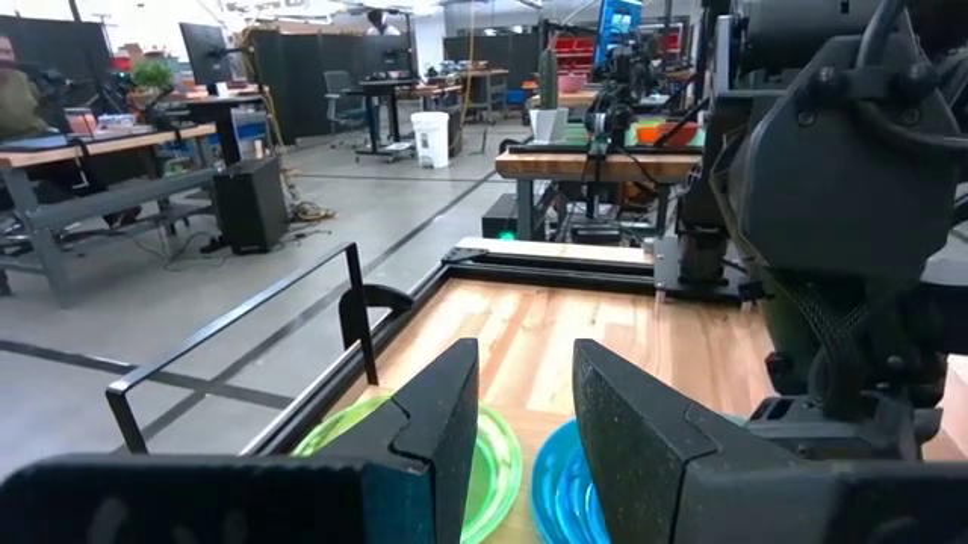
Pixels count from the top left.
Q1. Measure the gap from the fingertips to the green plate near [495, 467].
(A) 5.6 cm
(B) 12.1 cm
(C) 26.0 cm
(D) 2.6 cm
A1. (C)

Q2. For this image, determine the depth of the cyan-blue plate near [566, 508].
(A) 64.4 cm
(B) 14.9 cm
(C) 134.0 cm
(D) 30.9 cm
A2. (D)

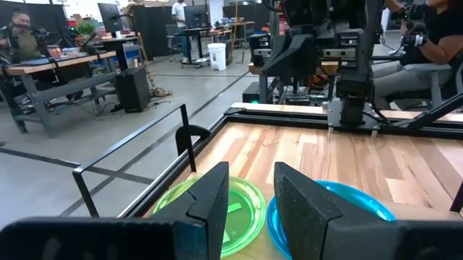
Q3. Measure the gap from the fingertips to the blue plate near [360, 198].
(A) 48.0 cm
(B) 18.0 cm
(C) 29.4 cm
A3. (C)

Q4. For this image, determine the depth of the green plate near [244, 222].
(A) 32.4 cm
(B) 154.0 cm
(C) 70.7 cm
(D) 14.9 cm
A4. (A)

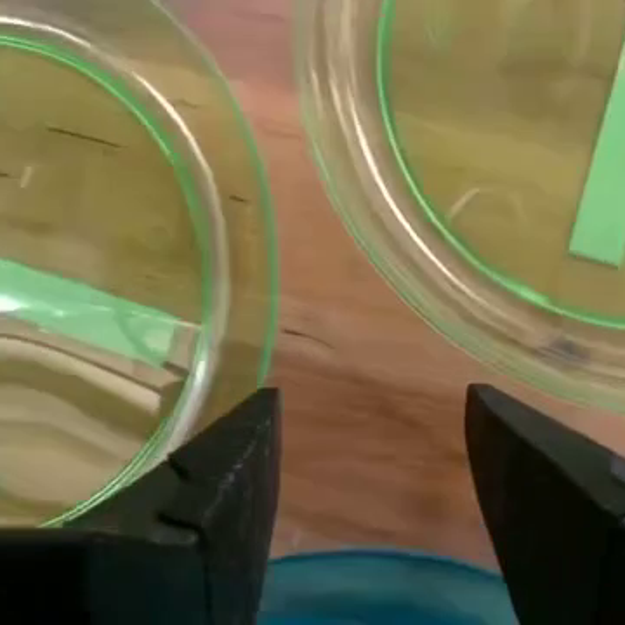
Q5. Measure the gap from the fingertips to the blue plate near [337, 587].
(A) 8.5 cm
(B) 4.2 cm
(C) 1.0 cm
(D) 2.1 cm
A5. (B)

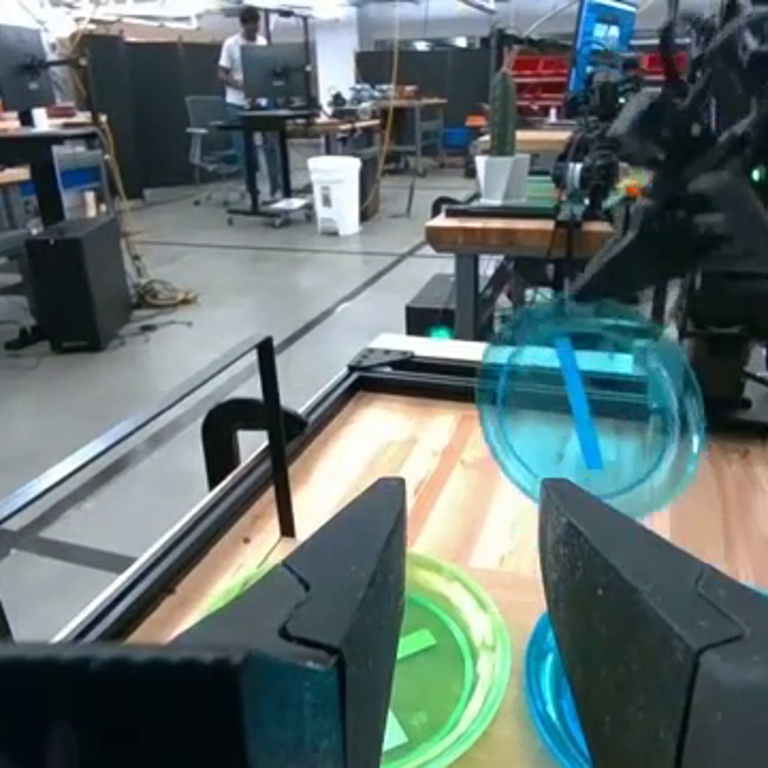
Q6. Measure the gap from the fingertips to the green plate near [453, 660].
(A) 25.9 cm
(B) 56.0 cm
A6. (A)

